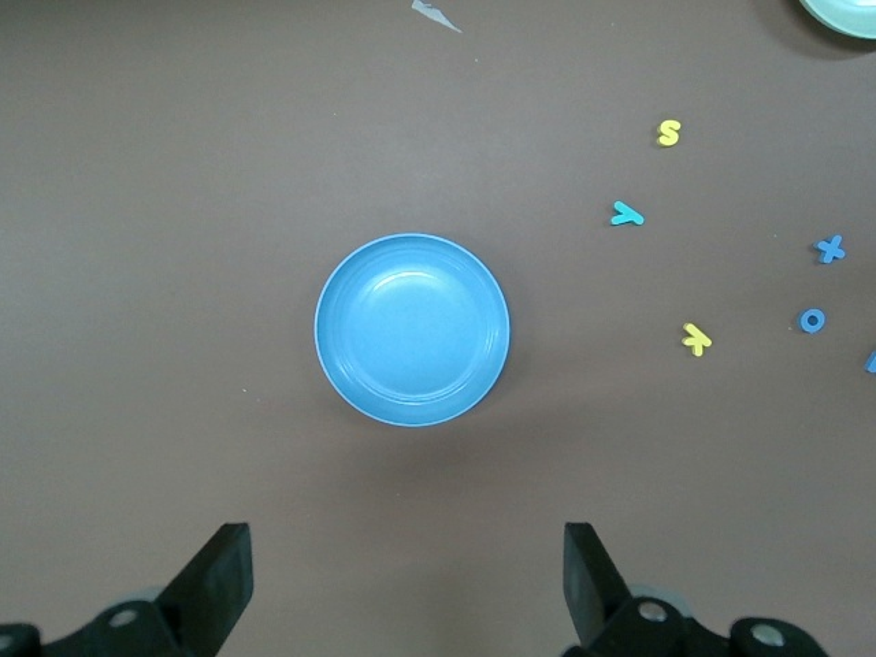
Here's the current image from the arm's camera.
Viewed through the wrist-mounted camera, the blue plate @ [412, 327] is displaced vertically from the gripper's boresight by 0.03 meters up.
The axial distance from the jaws to the blue plate @ [412, 327] is 0.39 meters.
